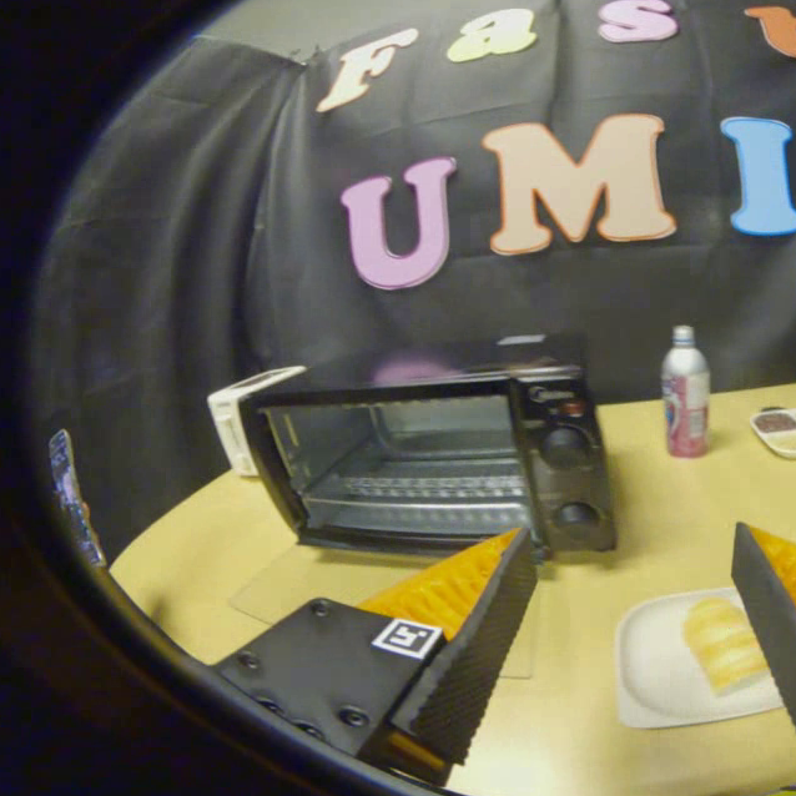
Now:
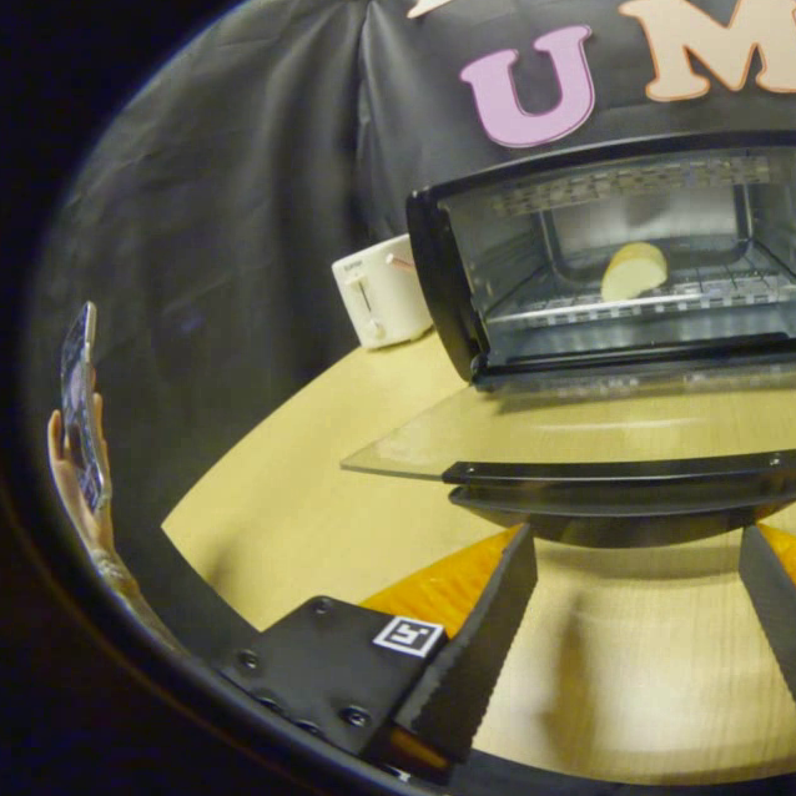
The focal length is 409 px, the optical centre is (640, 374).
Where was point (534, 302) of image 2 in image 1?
[350, 476]
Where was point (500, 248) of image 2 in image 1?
[317, 438]
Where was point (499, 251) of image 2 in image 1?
[316, 440]
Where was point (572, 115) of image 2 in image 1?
[426, 262]
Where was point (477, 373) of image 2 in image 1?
[301, 532]
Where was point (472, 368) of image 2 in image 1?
[297, 528]
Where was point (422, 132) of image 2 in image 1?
[307, 254]
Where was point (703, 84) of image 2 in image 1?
[545, 235]
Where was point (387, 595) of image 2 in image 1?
on the gripper
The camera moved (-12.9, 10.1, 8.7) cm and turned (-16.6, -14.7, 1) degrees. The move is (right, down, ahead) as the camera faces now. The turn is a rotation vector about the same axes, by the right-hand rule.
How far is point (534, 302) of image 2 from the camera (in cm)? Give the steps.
Match in image 1: (350, 476)
Lens distortion: too large to triangulate
Estimated depth ≈ 38.5 cm
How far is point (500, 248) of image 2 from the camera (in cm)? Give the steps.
Match in image 1: (317, 438)
Lens distortion: too large to triangulate
Estimated depth ≈ 33.3 cm
